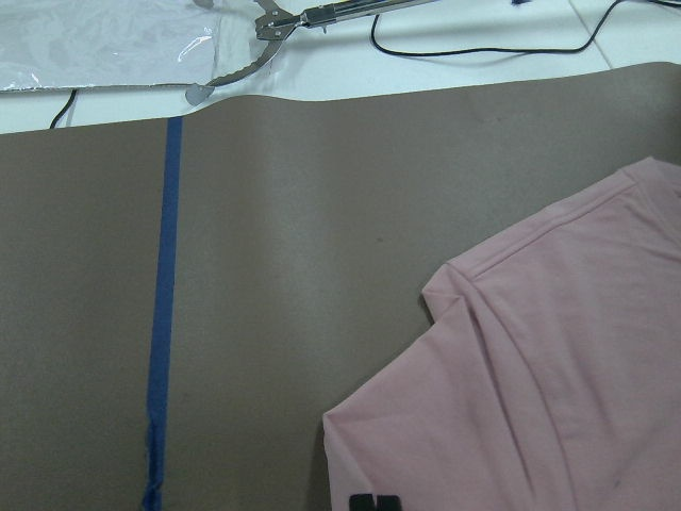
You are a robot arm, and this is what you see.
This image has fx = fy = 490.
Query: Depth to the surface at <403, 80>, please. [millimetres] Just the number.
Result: 509
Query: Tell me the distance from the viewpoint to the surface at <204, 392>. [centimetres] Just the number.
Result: 24.2
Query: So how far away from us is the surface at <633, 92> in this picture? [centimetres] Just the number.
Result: 34.3
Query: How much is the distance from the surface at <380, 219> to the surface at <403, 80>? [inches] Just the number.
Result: 10.7
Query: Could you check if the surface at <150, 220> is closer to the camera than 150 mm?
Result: no
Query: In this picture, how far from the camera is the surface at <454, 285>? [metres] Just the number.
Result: 0.267
